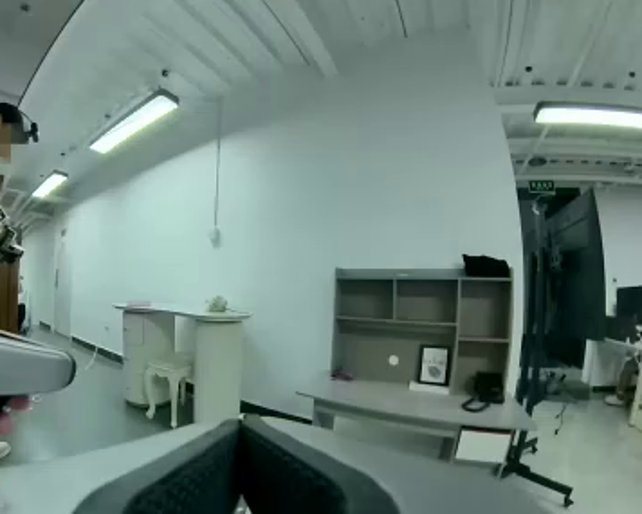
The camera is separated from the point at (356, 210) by 5.5 ft.
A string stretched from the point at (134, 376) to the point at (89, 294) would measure 6.8 ft.
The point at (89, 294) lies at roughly 8.7 ft from the camera.
